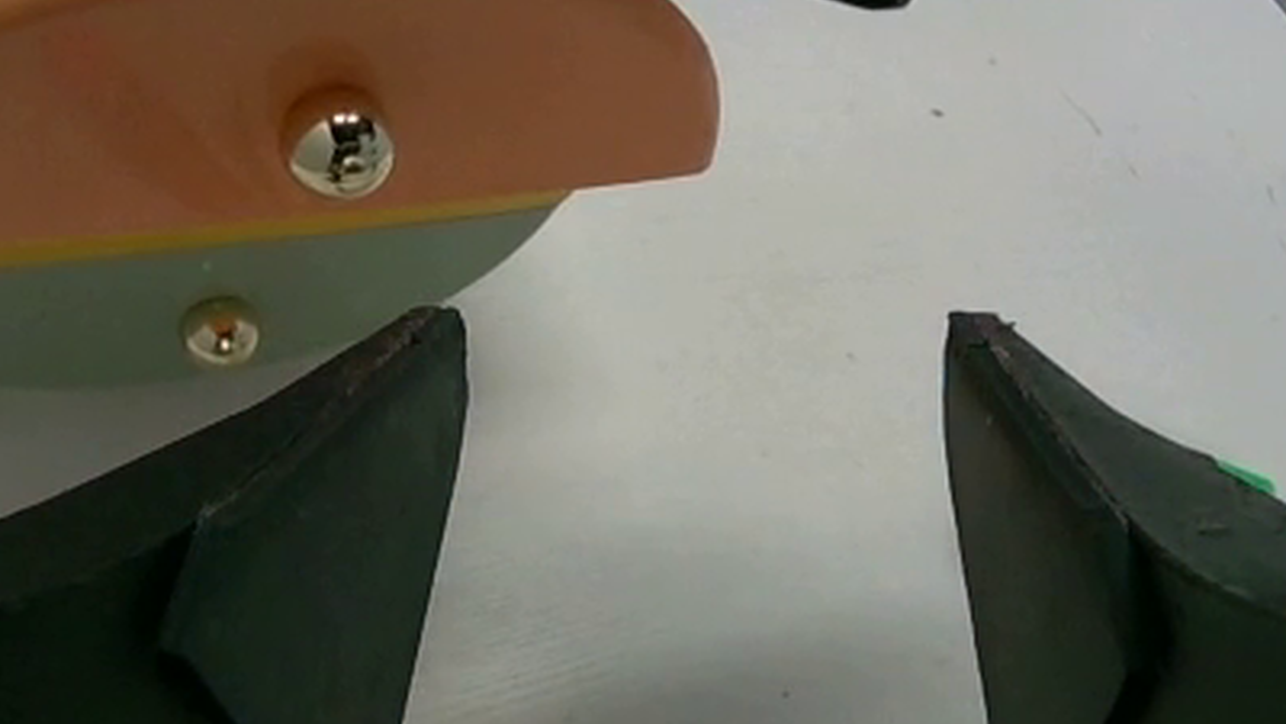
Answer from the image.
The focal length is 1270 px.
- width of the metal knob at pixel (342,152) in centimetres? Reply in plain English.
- The metal knob at pixel (342,152) measures 2.0 cm across.
